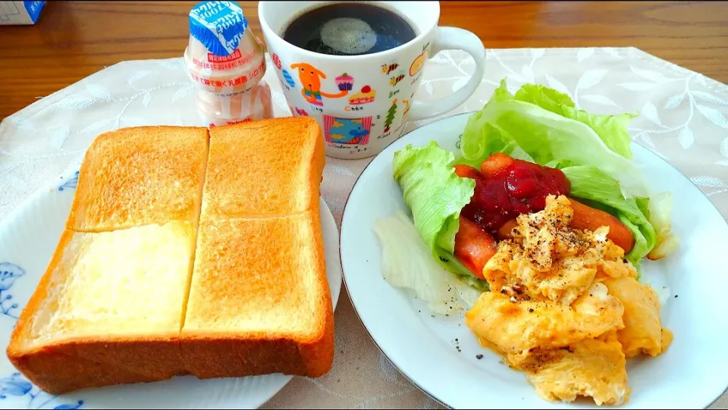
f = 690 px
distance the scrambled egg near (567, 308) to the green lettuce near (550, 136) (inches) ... 4.3
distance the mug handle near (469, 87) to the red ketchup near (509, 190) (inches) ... 3.3
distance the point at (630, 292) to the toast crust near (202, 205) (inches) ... 7.4
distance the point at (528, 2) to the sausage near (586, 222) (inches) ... 9.5
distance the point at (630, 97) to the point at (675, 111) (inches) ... 1.1
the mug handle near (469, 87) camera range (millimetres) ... 380
